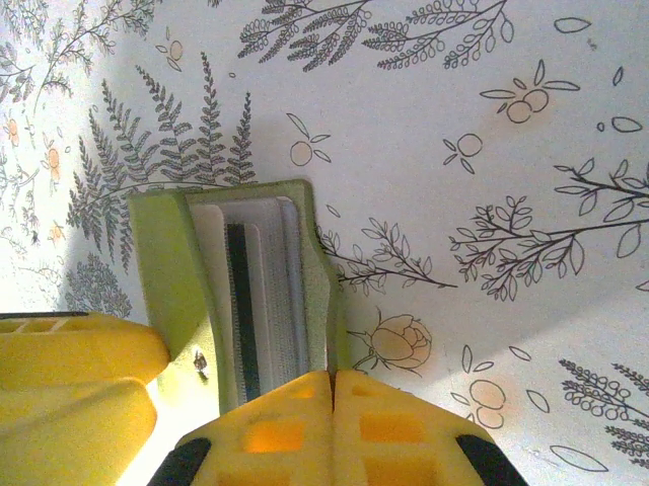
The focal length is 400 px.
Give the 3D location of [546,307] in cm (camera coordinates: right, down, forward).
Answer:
(5.1, 1.5, 9.2)

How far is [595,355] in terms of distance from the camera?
0.287 ft

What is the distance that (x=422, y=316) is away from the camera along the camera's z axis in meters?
0.110

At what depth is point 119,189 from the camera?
0.622 ft

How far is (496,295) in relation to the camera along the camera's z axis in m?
0.098

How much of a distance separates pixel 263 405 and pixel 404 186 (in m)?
0.065

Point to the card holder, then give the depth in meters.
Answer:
(166, 273), 0.127 meters

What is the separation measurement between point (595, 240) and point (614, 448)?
0.155 ft

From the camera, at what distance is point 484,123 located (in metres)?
0.094

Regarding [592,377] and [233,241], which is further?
[233,241]

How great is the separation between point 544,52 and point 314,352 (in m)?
0.100

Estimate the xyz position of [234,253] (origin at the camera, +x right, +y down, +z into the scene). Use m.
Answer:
(-0.026, 0.003, 0.113)

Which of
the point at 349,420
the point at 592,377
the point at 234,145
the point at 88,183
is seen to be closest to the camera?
the point at 349,420

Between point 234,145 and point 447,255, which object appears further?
point 234,145

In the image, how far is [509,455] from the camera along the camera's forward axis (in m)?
0.101

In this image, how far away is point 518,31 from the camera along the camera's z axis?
8.7 cm

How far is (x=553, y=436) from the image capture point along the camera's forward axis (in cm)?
9.5
